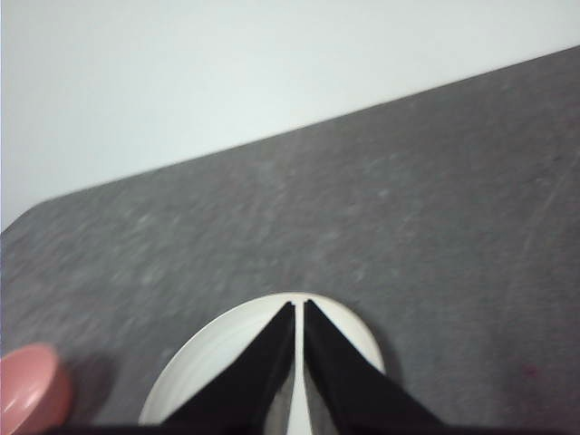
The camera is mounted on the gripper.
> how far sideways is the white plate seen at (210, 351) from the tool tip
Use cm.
Left: 8.0 centimetres.
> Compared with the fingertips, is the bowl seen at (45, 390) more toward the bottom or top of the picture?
Bottom.
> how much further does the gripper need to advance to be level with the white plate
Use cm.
Approx. 20.3 centimetres.
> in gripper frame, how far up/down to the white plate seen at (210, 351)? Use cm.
Down: 18.1 centimetres.
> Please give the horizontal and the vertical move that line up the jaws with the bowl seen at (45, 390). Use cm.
Left: 21.8 centimetres / down: 19.6 centimetres.
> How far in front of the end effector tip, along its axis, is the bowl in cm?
Approx. 17.1 centimetres.
